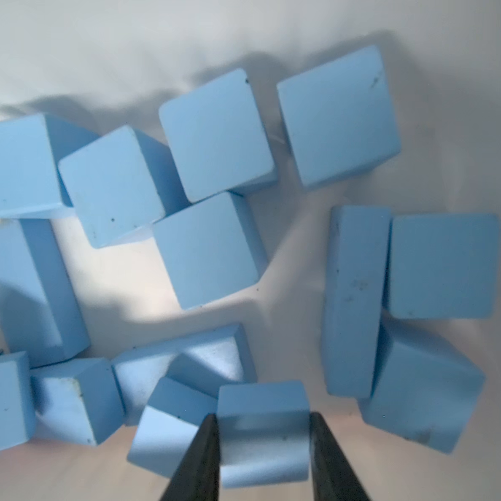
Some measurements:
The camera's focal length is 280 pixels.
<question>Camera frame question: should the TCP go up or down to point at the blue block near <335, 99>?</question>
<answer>Up.</answer>
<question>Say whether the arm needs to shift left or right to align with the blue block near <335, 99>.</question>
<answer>Right.</answer>
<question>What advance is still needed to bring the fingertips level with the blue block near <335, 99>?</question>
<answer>Roughly 3.3 cm.</answer>
